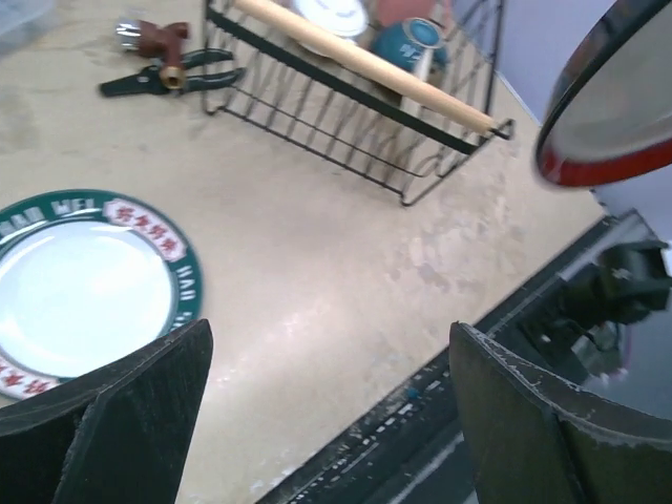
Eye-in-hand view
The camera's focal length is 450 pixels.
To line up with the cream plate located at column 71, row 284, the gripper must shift left.
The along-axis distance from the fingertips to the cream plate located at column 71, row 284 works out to 0.171m.
